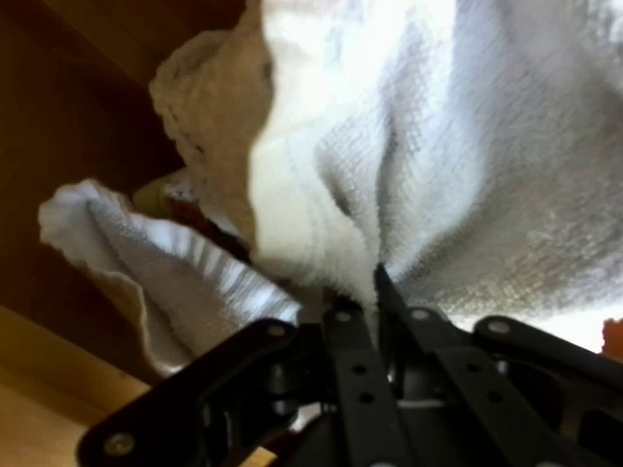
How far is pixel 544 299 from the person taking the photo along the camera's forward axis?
14.6 centimetres

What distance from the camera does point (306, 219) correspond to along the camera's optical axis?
5.45 inches

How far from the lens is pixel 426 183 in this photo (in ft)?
0.47

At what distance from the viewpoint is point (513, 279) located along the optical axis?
0.15 m

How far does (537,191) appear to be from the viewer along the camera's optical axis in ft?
0.47

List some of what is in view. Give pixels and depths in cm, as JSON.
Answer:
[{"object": "white towel", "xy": [478, 143], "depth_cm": 14.3}]

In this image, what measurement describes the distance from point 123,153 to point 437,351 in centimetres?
23.8

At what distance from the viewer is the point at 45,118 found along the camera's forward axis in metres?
0.26

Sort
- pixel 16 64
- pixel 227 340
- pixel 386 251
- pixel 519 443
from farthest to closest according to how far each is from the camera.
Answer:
pixel 16 64
pixel 386 251
pixel 227 340
pixel 519 443

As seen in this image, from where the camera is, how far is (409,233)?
0.489 feet

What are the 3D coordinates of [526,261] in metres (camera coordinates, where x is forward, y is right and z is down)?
(0.145, 0.063, 0.008)

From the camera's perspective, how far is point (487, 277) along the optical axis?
0.489 ft

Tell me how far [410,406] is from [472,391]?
0.041 feet

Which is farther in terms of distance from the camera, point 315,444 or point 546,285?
point 546,285

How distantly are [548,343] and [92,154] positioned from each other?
25.1 cm

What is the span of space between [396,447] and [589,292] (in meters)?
0.10

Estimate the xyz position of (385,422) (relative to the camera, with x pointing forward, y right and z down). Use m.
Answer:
(0.082, 0.012, 0.032)
